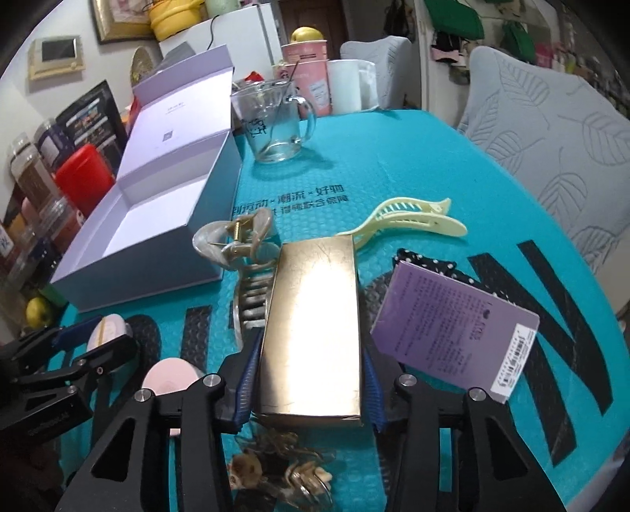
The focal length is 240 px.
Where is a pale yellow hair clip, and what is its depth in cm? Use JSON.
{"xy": [410, 221], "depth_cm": 17.8}
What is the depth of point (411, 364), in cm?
11.0
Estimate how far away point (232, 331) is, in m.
0.154
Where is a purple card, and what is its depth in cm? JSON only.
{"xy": [453, 323], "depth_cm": 10.4}
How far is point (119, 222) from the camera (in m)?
0.296
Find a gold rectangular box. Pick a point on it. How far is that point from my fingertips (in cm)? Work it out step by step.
Where the fingertips would meet: at (311, 335), depth ≈ 12.9 cm
Gold rectangular box: at (315, 327), depth ≈ 10.6 cm
Ahead = object depth − fingertip depth = 10.6 − 12.9 = -2.3 cm
Right of the fingertips ≈ 0.1 cm
Down from the fingertips ≈ -1.0 cm
Total distance = √(ahead² + right² + down²) = √((-2.3)² + 0.1² + (-1.0)²) = 2.5 cm
